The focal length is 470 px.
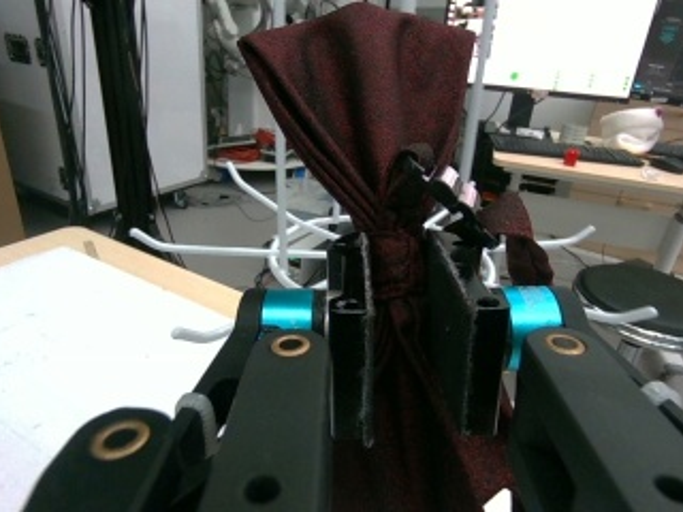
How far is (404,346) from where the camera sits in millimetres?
104

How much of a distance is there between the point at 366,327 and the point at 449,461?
0.151ft

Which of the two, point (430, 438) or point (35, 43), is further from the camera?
point (35, 43)

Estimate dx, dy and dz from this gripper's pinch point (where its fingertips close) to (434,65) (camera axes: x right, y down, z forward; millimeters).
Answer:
(14, -57, 9)

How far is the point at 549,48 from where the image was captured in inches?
57.99

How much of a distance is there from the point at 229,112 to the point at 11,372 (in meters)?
2.86

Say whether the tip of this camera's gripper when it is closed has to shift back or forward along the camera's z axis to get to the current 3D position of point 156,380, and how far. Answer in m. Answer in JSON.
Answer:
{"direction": "forward", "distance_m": 0.296}

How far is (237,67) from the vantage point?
278.3 cm

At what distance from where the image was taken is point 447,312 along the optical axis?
0.09 meters

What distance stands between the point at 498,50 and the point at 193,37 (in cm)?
159.5

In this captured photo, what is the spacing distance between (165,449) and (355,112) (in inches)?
3.48

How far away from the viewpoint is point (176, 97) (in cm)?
236.8

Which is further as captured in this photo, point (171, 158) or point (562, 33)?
point (171, 158)

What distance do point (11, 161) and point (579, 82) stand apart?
2355 mm

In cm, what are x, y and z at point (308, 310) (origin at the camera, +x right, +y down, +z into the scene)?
(-0.6, 1.0, 8.5)

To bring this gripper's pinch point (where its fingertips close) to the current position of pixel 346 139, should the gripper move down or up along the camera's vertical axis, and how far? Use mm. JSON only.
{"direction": "up", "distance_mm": 36}

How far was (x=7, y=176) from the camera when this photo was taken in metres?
1.71

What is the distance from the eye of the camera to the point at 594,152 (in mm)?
1376

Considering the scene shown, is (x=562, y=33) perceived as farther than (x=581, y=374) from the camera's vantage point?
Yes

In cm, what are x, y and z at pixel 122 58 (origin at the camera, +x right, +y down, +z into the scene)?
(-54.8, -49.5, 116.5)

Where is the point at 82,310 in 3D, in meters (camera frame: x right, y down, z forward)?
(-0.274, 0.058, 0.493)

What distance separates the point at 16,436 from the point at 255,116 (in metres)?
2.88

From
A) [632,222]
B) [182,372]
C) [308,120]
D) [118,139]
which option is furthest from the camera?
[632,222]

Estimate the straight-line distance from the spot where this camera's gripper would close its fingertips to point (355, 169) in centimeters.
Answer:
2.9

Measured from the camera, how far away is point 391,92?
0.376 ft

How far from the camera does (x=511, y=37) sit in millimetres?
1494

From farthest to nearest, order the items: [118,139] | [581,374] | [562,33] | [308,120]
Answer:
[562,33], [118,139], [308,120], [581,374]
